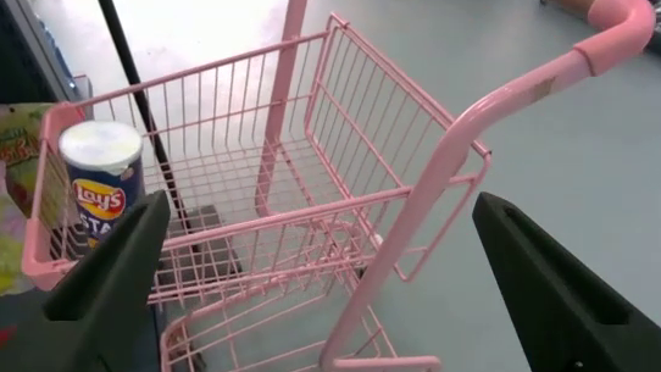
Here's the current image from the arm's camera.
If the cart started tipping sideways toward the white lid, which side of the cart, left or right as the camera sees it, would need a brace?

left

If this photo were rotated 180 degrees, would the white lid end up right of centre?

yes

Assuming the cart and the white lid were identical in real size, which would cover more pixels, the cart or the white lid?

the white lid

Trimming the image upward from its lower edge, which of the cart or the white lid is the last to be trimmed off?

the white lid

